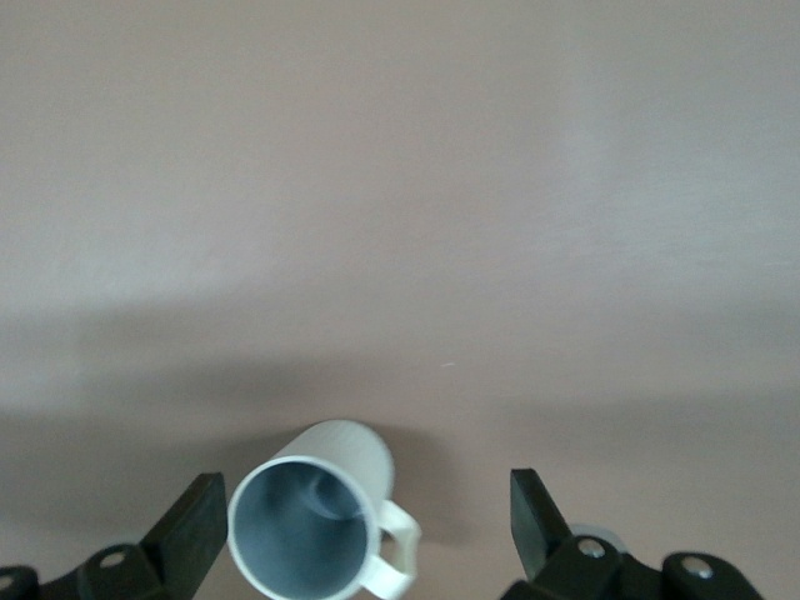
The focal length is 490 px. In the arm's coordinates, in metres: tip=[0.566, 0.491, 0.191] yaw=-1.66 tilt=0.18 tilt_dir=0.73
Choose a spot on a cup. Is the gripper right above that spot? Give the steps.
Cup: at (303, 529)
Spot straight below the gripper: (418, 387)
Offset right in the image ≈ -0.071 m
Offset up in the image ≈ -0.084 m
Image right, in the arm's axes = (cos(yaw), sin(yaw)) = (cos(-1.66), sin(-1.66)) = (-0.089, -0.996)
Image up, in the arm's axes = (-sin(yaw), cos(yaw)) = (0.996, -0.089)
Move = offset right × image right + offset up × image up = -0.071 × (-0.089, -0.996) + (-0.084) × (0.996, -0.089) = (-0.077, 0.078) m
New position = tip + move = (0.566, 0.491) + (-0.077, 0.078) = (0.489, 0.569) m
Length of the move = √((-0.077)² + 0.078²) = 0.110 m
Lined up (within 0.02 m)? 0.110 ≥ 0.02, so no
